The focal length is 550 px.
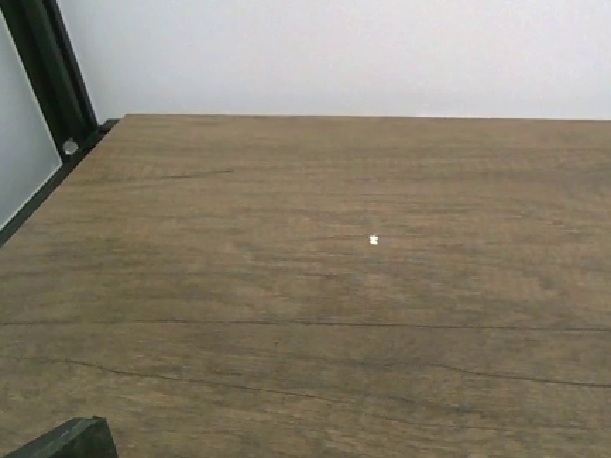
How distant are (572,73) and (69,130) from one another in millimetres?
427

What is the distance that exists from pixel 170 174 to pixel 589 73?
0.332 meters

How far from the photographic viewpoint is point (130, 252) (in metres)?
0.324

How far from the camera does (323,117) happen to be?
45.2 cm

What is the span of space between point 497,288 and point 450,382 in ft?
0.221

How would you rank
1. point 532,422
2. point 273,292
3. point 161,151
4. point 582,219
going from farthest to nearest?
point 161,151 → point 582,219 → point 273,292 → point 532,422

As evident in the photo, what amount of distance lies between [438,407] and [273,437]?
0.221 feet

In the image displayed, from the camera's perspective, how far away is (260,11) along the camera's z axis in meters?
0.437

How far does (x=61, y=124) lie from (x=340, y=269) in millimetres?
326

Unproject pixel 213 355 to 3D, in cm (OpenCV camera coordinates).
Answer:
(-4.1, 5.8, 25.5)

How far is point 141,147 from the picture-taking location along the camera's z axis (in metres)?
0.430

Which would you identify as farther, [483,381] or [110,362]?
[110,362]

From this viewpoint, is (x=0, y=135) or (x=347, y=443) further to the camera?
(x=0, y=135)

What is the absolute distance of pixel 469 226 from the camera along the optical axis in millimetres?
317

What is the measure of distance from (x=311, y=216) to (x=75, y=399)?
161 millimetres

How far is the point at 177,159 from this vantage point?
16.13 inches

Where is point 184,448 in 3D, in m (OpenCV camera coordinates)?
(-0.047, 0.085, 0.217)

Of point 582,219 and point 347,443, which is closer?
point 347,443

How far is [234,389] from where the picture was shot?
0.238 m

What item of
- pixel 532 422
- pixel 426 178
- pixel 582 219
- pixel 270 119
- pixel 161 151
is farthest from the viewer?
pixel 270 119

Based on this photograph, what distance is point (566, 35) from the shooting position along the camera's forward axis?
409mm

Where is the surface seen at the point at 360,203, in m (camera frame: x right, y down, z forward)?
(0.035, -0.016, 0.346)

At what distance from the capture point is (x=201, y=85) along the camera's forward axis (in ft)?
1.582
